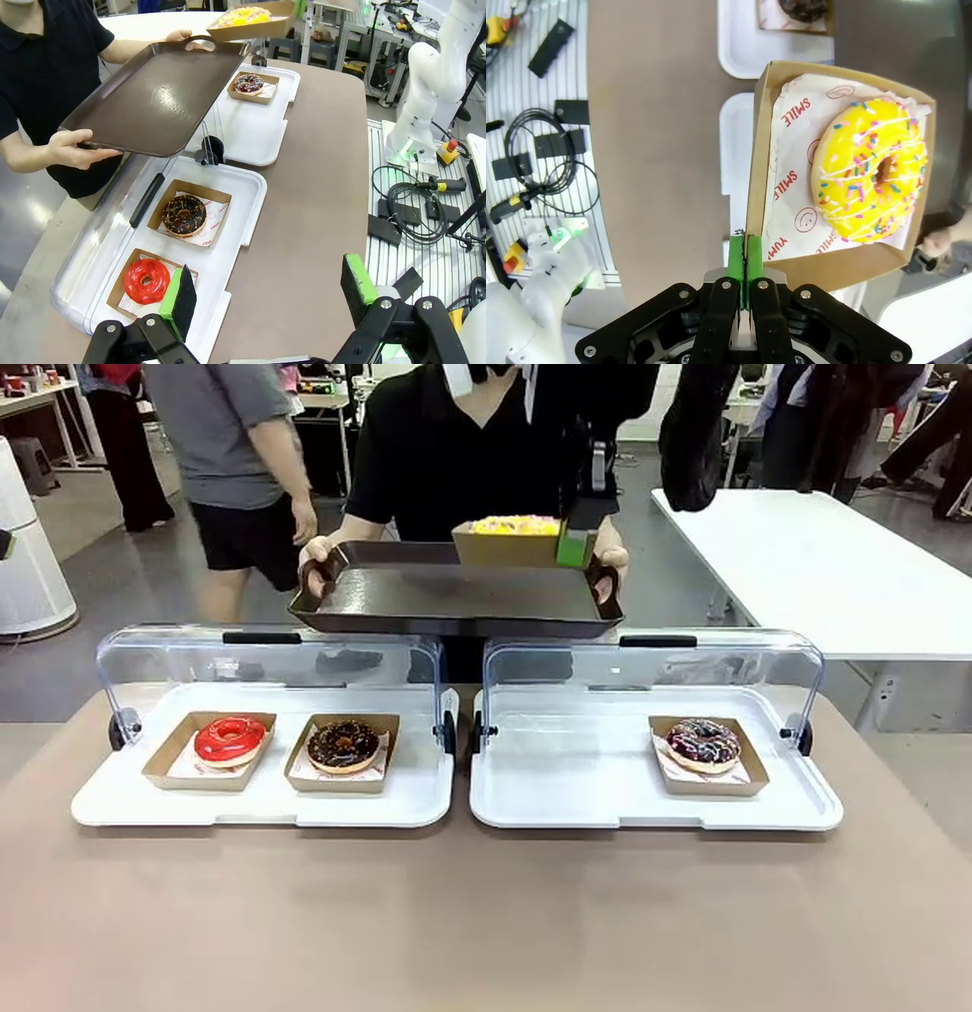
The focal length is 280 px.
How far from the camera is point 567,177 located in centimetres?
62.3

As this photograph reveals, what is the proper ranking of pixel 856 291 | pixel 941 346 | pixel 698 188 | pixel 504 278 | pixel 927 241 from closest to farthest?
1. pixel 927 241
2. pixel 856 291
3. pixel 698 188
4. pixel 504 278
5. pixel 941 346

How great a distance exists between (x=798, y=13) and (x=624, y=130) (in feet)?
1.23

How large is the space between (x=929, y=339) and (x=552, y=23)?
1.71m

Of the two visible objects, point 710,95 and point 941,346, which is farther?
point 941,346

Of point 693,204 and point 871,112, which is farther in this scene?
point 693,204

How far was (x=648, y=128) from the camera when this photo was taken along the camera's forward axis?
18.80 inches

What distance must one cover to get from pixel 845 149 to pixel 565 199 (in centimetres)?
71.5

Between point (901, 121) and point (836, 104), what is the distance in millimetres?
42

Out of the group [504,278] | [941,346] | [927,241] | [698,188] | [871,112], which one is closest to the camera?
[871,112]

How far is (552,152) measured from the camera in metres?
0.59

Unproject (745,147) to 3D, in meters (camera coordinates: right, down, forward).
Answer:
(0.028, -0.061, 0.491)

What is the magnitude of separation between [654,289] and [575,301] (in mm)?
1452

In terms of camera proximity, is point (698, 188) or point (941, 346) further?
point (941, 346)

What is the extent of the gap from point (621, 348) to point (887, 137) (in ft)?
0.53

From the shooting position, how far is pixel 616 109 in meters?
0.46

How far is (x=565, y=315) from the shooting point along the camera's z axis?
1.61m

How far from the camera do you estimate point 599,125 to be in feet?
1.53

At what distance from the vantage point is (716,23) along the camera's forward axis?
429 millimetres

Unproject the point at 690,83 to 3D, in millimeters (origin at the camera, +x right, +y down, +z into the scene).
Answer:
(-67, -172, 459)

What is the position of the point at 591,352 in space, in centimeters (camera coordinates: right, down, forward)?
(-4.3, 5.3, 6.7)

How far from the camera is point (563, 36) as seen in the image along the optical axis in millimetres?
514

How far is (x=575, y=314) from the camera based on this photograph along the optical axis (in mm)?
1606
